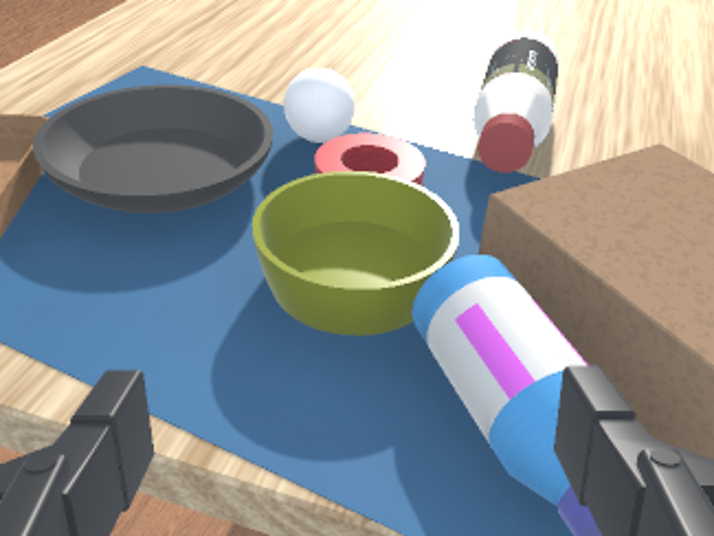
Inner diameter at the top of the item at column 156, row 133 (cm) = 12
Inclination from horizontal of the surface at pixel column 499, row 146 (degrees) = 90
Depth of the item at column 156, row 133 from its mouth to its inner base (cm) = 2
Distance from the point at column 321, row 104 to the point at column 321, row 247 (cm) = 11
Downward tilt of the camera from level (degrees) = 38
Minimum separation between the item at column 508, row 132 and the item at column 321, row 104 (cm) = 7
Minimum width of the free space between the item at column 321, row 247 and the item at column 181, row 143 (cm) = 3
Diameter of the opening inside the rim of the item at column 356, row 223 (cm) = 9
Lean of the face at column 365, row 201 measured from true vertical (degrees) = 12
